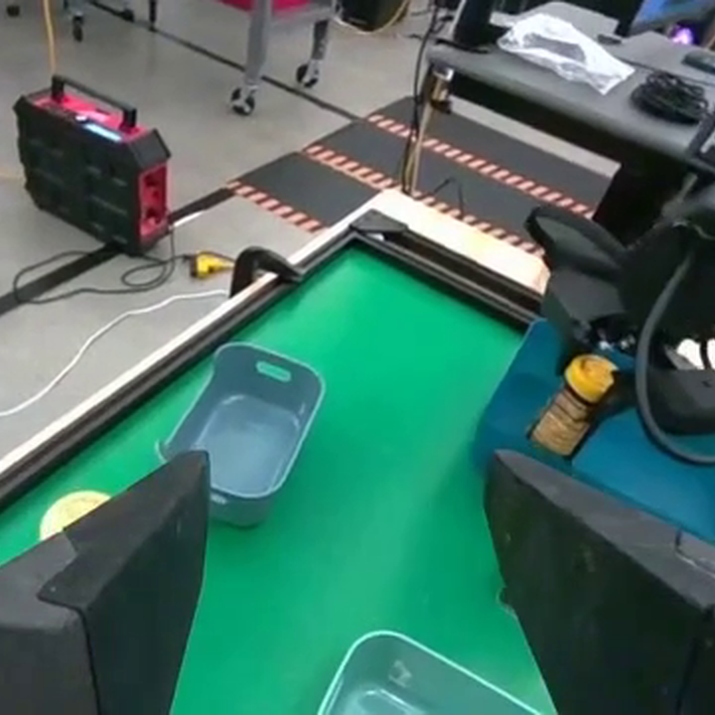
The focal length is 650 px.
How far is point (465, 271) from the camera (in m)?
0.821
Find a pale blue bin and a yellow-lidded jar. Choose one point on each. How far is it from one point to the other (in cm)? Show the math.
Pale blue bin: at (249, 420), depth ~ 59.6 cm
Yellow-lidded jar: at (561, 428), depth ~ 54.1 cm
Offset across the image ~ 26.6 cm
Depth offset = 59.6 - 54.1 = 5.5 cm
Distance = sqrt(offset across the image**2 + depth offset**2) = sqrt(26.6**2 + 5.5**2) = 27.2 cm
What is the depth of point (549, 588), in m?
0.085
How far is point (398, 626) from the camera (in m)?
0.477
